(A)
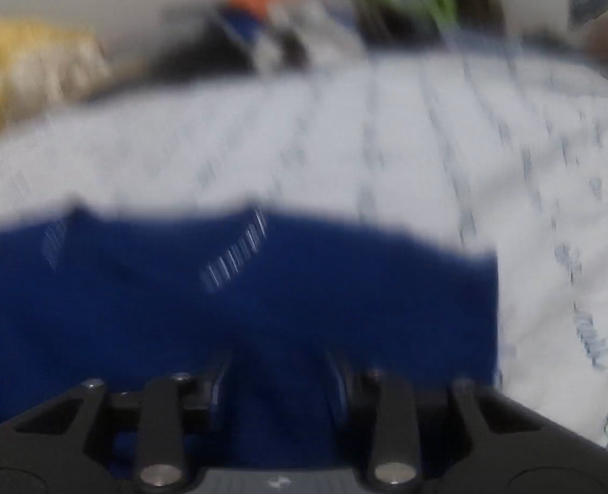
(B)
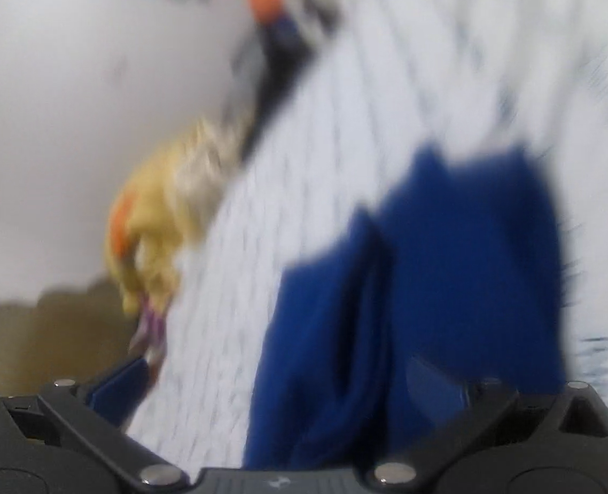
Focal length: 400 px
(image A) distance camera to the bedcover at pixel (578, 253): 0.209 m.
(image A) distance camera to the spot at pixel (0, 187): 0.413 m.
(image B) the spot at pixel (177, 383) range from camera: 0.684 m.
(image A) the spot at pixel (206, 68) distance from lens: 0.630 m.
